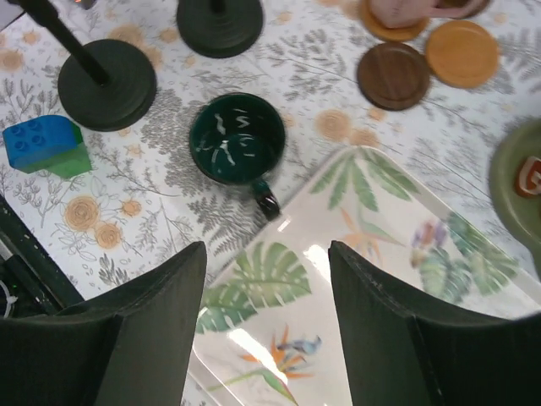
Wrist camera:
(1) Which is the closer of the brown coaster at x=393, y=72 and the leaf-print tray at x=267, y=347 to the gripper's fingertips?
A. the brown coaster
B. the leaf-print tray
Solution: B
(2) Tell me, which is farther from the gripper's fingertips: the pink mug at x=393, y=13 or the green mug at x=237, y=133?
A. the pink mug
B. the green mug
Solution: A
